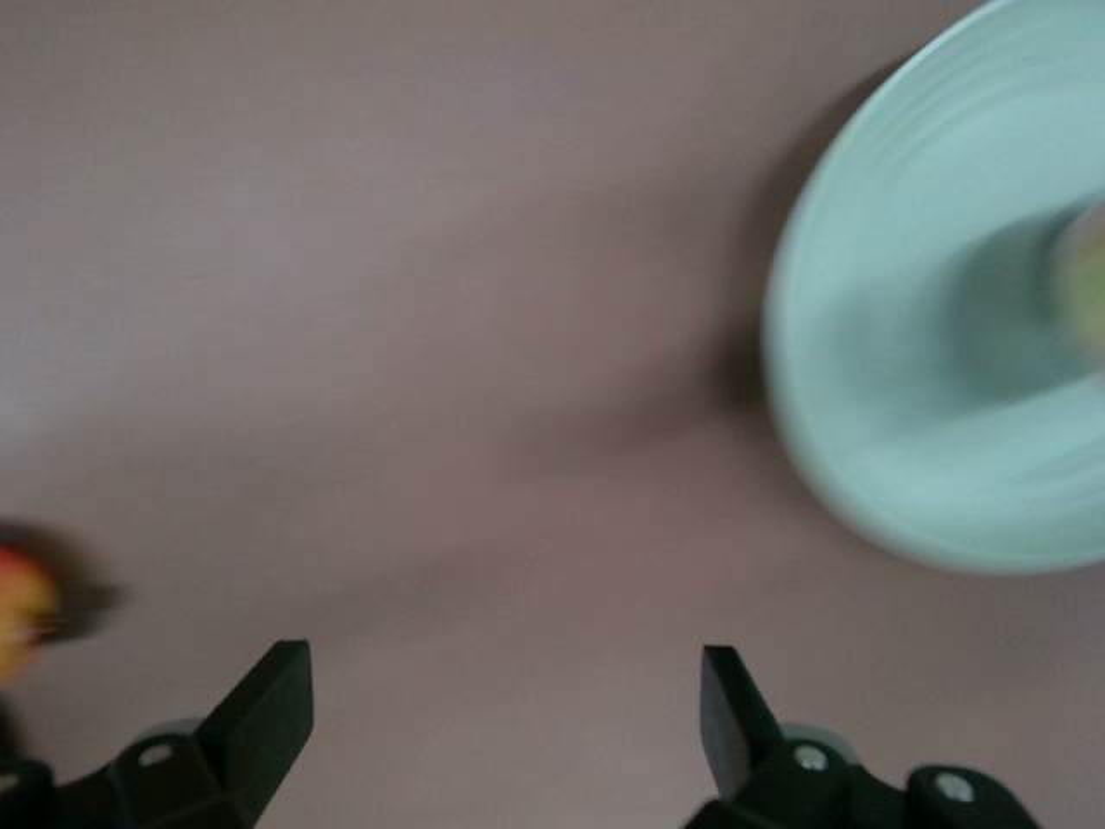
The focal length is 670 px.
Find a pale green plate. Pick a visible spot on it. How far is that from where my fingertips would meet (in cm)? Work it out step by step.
Where the fingertips would meet: pixel (512, 660), depth: about 16.4 cm
Pale green plate: pixel (941, 410), depth: about 28.8 cm
Ahead = object depth - fingertip depth = 28.8 - 16.4 = 12.4 cm
Right of the fingertips: about 17.8 cm
Down from the fingertips: about -6.3 cm
Straight-line distance = sqrt(ahead^2 + right^2 + down^2) = sqrt(12.4^2 + 17.8^2 + (-6.3)^2) = 22.6 cm
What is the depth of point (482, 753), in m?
0.37
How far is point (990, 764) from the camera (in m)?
0.34
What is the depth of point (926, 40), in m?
0.25
